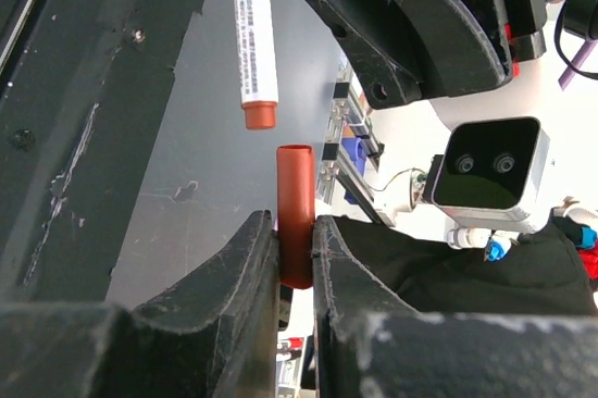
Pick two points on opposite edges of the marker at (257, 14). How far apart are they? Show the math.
Real size ~ 1.0 cm
Opposite edges: (235, 16), (271, 13)
Size in pixels = sqrt((271 - 235)**2 + (16 - 13)**2) = 36 px
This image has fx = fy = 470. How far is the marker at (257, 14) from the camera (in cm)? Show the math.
Depth = focal length * real size / size in pixels = 470 * 1.0 / 36 = 13.1 cm
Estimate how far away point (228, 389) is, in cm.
6.8
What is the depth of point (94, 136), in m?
0.351
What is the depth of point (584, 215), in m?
2.206
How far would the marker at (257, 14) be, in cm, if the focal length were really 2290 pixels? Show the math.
Depth = focal length * real size / size in pixels = 2290 * 1.0 / 36 = 63.6 cm
